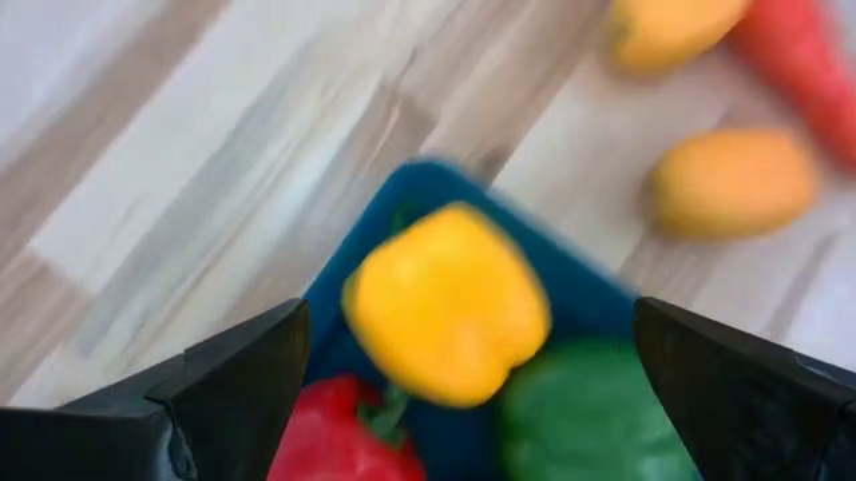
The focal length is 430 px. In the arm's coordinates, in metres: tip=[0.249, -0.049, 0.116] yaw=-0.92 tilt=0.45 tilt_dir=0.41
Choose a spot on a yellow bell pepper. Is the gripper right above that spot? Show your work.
Yellow bell pepper: pixel (448, 306)
Spot straight below the gripper: (442, 308)
Offset right in the image ≈ 0.002 m
Offset up in the image ≈ 0.001 m
Image right, in the arm's axes = (cos(yaw), sin(yaw)) = (cos(-0.92), sin(-0.92)) = (0.606, -0.796)
Image up, in the arm's axes = (-sin(yaw), cos(yaw)) = (0.796, 0.606)
Move = offset right × image right + offset up × image up = 0.002 × (0.606, -0.796) + 0.001 × (0.796, 0.606) = (0.002, -0.001) m
Goal = tip + move = (0.249, -0.049) + (0.002, -0.001) = (0.251, -0.050) m
Distance to move = √(0.002² + (-0.001)²) = 0.002 m
Lined up (within 0.02 m)? 0.002 < 0.02, so yes
